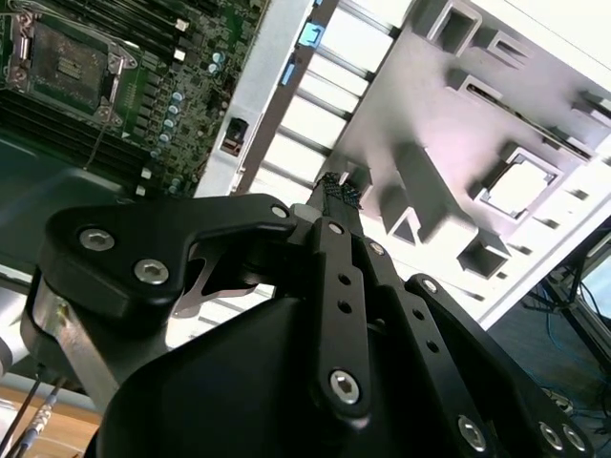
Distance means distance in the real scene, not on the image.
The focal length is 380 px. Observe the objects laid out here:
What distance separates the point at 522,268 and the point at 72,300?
18.70 inches

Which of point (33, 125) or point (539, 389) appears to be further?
point (33, 125)

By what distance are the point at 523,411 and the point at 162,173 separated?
35.0 centimetres

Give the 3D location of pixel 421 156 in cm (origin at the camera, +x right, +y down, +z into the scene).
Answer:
(10.4, -6.3, 33.6)

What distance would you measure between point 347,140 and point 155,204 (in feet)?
0.95

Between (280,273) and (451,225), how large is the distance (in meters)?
0.17

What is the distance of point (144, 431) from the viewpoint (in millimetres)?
50

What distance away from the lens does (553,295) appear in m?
1.15

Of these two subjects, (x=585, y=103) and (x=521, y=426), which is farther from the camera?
(x=585, y=103)

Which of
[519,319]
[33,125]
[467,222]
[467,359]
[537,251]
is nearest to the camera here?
[467,359]

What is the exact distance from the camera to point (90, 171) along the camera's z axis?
369 mm

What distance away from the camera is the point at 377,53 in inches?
12.73

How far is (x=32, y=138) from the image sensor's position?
35.2cm

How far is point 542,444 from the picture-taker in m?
0.07

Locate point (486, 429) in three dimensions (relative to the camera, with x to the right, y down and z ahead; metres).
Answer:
(0.033, 0.037, 0.068)

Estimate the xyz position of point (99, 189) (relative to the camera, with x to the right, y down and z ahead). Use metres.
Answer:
(-0.197, -0.037, 0.363)

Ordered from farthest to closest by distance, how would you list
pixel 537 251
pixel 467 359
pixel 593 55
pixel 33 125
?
1. pixel 537 251
2. pixel 33 125
3. pixel 593 55
4. pixel 467 359

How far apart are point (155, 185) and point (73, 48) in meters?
0.13

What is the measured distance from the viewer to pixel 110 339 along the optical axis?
0.07 meters

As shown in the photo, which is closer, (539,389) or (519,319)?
(539,389)

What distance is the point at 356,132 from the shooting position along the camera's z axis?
0.36 m

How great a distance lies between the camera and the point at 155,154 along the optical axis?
349mm

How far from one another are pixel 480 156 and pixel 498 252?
0.315 ft
